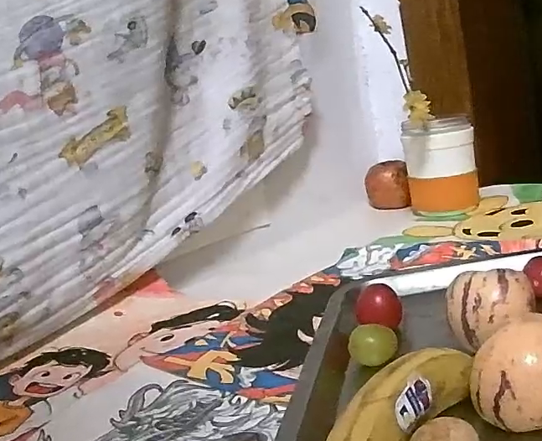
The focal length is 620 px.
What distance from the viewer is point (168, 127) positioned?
0.58 meters

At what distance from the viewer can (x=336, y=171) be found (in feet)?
2.56

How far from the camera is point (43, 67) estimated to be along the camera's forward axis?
469 millimetres

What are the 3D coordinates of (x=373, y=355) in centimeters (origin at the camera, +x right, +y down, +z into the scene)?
(5.8, 7.6, 34.5)

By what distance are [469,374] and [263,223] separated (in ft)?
1.40

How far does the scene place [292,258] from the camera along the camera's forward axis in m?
0.63

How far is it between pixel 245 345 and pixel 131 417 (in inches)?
4.16

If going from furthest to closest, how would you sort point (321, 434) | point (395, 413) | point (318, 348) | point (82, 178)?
point (82, 178)
point (318, 348)
point (321, 434)
point (395, 413)

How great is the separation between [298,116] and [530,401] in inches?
19.82

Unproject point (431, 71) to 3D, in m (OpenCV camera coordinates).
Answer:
(0.193, -0.192, 0.754)

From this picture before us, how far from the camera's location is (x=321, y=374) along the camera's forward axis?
1.082 feet

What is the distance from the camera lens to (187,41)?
599mm

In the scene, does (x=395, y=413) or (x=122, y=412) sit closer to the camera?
(x=395, y=413)

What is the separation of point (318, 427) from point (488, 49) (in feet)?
2.13

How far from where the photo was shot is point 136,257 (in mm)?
543

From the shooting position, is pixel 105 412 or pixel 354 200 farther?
pixel 354 200

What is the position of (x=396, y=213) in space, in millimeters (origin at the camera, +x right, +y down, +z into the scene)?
(149, -10, 741)

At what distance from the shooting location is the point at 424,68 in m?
0.76

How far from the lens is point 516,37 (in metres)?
0.85

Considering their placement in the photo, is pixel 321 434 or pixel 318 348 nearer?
pixel 321 434

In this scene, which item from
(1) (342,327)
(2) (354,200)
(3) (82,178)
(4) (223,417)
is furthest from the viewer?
(2) (354,200)

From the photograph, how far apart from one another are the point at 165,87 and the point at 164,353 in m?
0.25

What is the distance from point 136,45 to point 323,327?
30.2 centimetres
